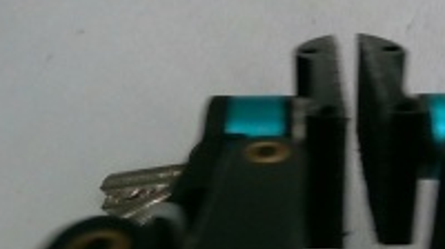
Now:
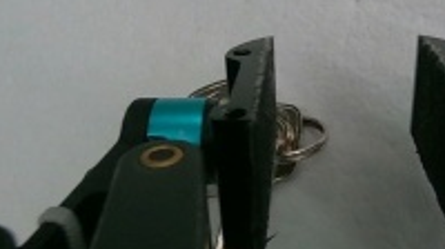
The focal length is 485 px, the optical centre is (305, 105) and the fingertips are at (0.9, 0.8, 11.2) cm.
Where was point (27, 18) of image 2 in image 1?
[128, 25]
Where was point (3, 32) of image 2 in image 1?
[104, 28]
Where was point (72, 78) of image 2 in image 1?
[141, 87]
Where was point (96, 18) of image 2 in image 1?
[181, 47]
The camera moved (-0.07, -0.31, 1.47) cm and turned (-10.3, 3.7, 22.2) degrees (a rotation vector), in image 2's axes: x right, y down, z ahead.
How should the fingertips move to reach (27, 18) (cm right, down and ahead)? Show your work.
Match in image 1: (128, 25)
Lens distortion: small
With the camera's turn undone = (128, 25) rotated by (10.3, -3.7, -22.2) degrees = (50, 16)
Parallax in x = 50 - 27 = 23 px
Pixels from centre = 50 - 305 = -255 px
Depth = (focal length * move right - pixels from centre * move ahead) / parallax = (485 * (-0.07) - (-255) * 1.47) / 23 = (-33.95 - (-374.85)) / 23 = 340.9 / 23 = 14.8 cm
Right of the camera = (x - centre x) * depth / focal length = (27 - 305) * 14.8 / 485 = -8.5 cm
Down from the camera = (y - centre y) * depth / focal length = (18 - 105) * 14.8 / 485 = -2.7 cm
From the fingertips = (right, down, depth) - fingertips = (-8.5, -2.7, 14.8) - (0.9, 0.8, 11.2) = (-9.4, -3.5, 3.6) cm
Is that point where the fingertips would close? no
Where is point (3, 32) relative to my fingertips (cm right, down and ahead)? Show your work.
Match in image 1: (104, 28)
Lens distortion: small
With the camera's turn undone = (104, 28) rotated by (10.3, -3.7, -22.2) degrees = (27, 28)
Parallax in x = 27 - 3 = 24 px
Pixels from centre = 27 - 305 = -278 px
Depth = (focal length * move right - pixels from centre * move ahead) / parallax = (485 * (-0.07) - (-278) * 1.47) / 24 = (-33.95 - (-408.66)) / 24 = 374.71 / 24 = 15.6 cm
Right of the camera = (x - centre x) * depth / focal length = (3 - 305) * 15.6 / 485 = -9.7 cm
Down from the camera = (y - centre y) * depth / focal length = (32 - 105) * 15.6 / 485 = -2.3 cm
From the fingertips = (right, down, depth) - fingertips = (-9.7, -2.3, 15.6) - (0.9, 0.8, 11.2) = (-10.6, -3.1, 4.4) cm
Is that point where the fingertips would close? no
